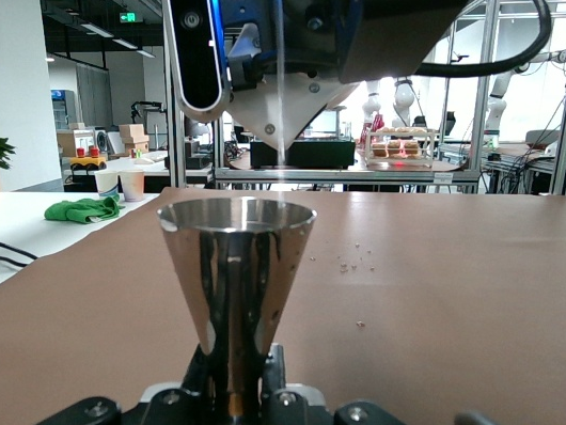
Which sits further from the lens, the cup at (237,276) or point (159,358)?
point (159,358)

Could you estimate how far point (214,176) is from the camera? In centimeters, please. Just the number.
188.4

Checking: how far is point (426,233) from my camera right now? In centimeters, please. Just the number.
82.4

